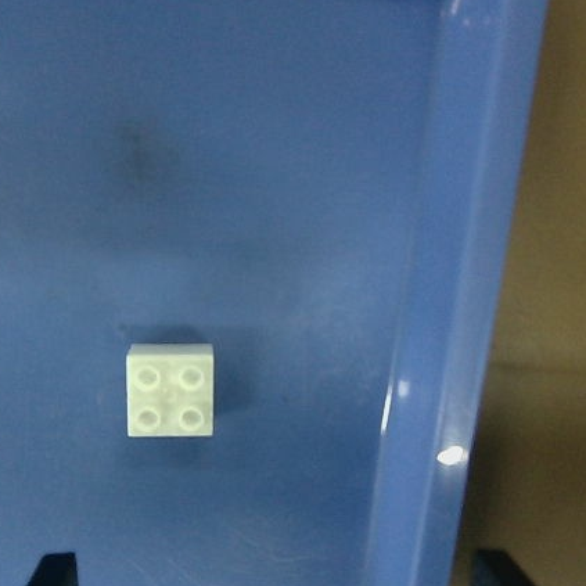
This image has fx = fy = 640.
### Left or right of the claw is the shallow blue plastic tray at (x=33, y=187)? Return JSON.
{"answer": "left"}

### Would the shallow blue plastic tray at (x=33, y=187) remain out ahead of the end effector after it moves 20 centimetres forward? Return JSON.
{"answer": false}

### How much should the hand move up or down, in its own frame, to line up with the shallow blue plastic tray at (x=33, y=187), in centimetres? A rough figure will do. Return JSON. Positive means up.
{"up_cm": 10}

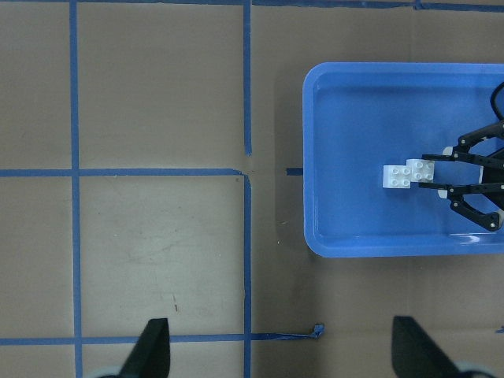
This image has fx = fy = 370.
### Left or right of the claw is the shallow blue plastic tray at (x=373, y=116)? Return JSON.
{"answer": "right"}

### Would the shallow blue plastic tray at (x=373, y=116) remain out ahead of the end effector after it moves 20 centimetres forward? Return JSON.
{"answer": true}

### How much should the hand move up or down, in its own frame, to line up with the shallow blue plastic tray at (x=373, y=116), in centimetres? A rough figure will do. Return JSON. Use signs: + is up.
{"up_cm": 12}

